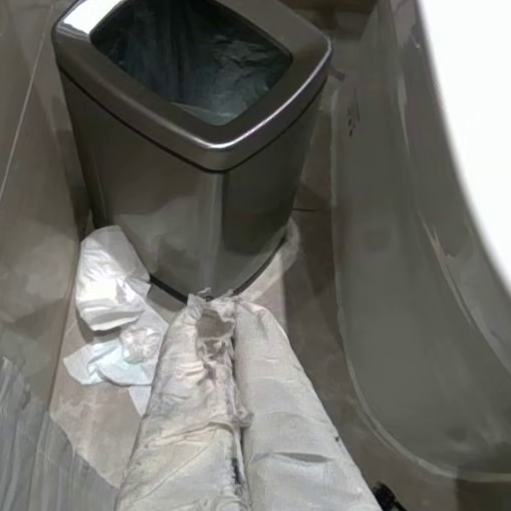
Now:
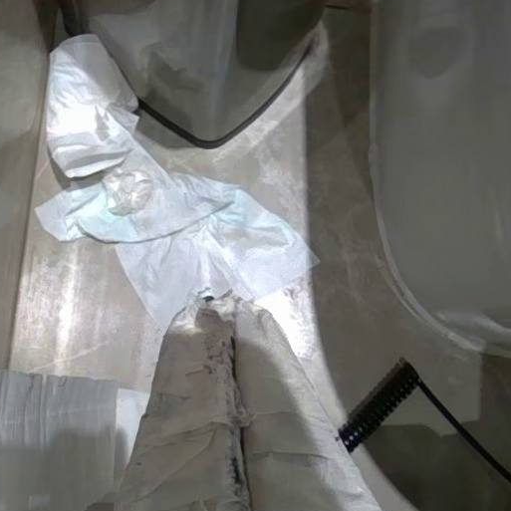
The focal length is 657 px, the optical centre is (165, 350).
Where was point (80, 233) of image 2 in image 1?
[100, 378]
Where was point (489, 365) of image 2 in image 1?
[460, 489]
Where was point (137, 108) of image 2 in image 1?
[149, 280]
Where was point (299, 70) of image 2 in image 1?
[277, 254]
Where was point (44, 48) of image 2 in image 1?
[77, 238]
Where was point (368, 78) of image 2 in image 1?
[331, 259]
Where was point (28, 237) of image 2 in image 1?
[56, 381]
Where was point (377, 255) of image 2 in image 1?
[350, 395]
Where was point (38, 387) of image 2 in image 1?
[71, 454]
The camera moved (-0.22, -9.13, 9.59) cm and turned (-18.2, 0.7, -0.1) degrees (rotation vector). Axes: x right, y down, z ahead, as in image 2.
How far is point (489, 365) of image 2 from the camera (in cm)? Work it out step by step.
Same point in image 1: (460, 489)
Lens distortion: small
Without the rotation = (460, 489) rotated by (18.2, -0.7, 0.1) degrees = (446, 278)
Disparity in y = 278 − 365 = -87 px
Pixels from centre = 278 − 350 = -72 px
Depth = (focal length × move down − pixels from centre × move ahead) ÷ disparity = (657 × (-9.13) − (-72) × 9.59) ÷ (-87) = (-5998.41 − (-690.48)) ÷ (-87) = -5307.93 ÷ (-87) = 61.0 cm
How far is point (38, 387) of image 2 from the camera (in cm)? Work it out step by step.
Same point in image 1: (71, 454)
Lens distortion: small
Without the rotation = (71, 454) rotated by (18.2, -0.7, 0.1) degrees = (63, 243)
Disparity in y = 243 − 387 = -144 px
Pixels from centre = 243 − 350 = -107 px
Depth = (focal length × move down − pixels from centre × move ahead) ÷ disparity = (657 × (-9.13) − (-107) × 9.59) ÷ (-144) = (-5998.41 − (-1026.13)) ÷ (-144) = -4972.28 ÷ (-144) = 34.5 cm
